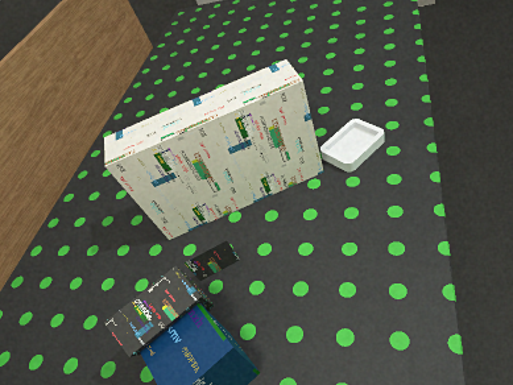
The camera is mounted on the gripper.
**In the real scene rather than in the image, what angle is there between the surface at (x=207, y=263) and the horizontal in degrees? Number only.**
90

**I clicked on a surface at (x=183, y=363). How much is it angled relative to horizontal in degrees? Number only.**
0

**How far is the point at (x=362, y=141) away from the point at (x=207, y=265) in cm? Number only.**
30

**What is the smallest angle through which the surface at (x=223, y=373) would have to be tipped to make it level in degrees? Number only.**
90

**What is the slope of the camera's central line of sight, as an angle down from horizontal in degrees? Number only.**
45

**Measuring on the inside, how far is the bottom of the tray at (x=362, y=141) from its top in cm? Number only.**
1

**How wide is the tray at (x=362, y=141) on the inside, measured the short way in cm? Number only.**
5

